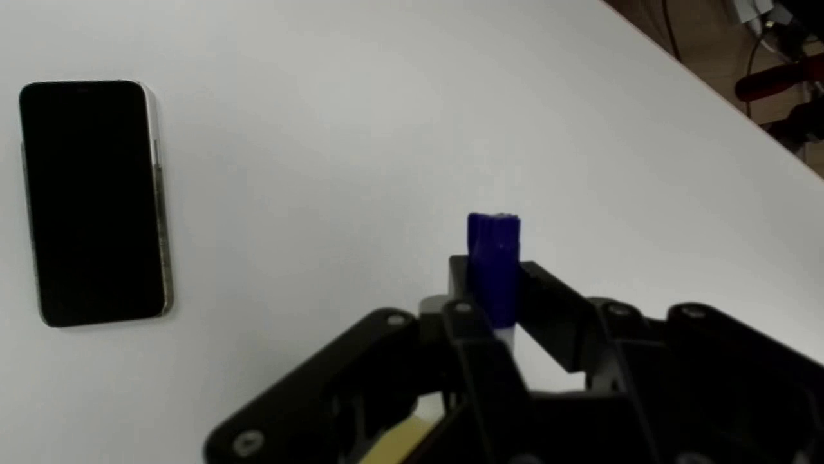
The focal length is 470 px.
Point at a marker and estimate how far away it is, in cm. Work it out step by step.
Location: (494, 270)
Edges: (467, 282), (519, 282)
Apparent size = 519 − 467 = 52 px
Actual size ≈ 1.8 cm
Depth = focal length × actual size / apparent size = 470 × 1.8 / 52 = 16.3 cm
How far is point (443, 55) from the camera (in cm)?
32.5
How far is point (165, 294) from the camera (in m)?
0.294
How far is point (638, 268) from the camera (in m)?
0.355
